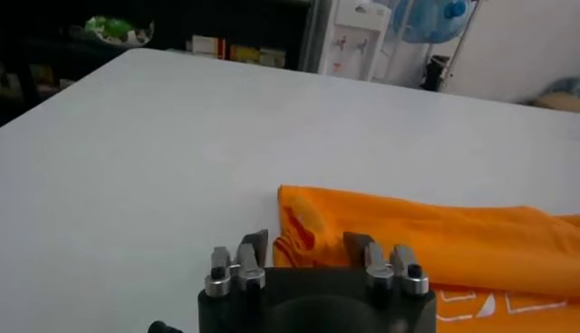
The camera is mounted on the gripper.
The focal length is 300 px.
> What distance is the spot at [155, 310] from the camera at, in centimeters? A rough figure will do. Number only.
17
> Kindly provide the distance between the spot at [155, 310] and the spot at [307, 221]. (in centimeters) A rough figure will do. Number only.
13
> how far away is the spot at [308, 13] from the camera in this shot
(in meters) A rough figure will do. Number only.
1.58
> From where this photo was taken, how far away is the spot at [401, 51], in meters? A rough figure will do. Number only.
1.82
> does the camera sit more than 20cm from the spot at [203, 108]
yes
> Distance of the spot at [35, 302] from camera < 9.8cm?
no
